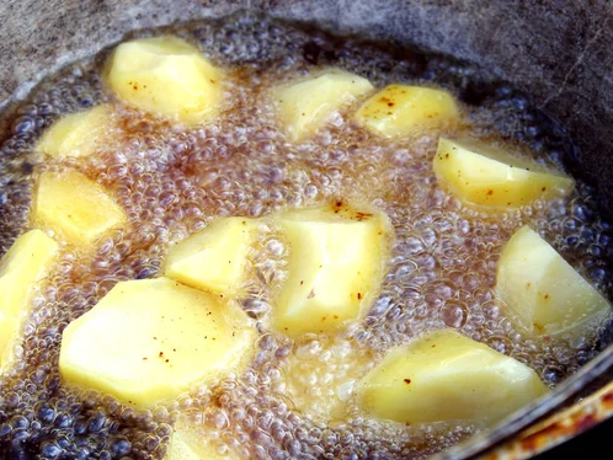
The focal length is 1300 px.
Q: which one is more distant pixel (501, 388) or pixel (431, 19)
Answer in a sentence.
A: Measured from the camera, the farther of pixel (501, 388) and pixel (431, 19) is pixel (431, 19).
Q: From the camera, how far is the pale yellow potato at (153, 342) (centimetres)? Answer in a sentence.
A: The range from the camera to the pale yellow potato at (153, 342) is 41cm.
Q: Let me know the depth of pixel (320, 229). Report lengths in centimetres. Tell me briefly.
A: The scene depth at pixel (320, 229) is 43cm.
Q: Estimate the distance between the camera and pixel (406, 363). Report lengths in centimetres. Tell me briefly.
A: From the viewpoint of this photo, pixel (406, 363) is 41cm away.
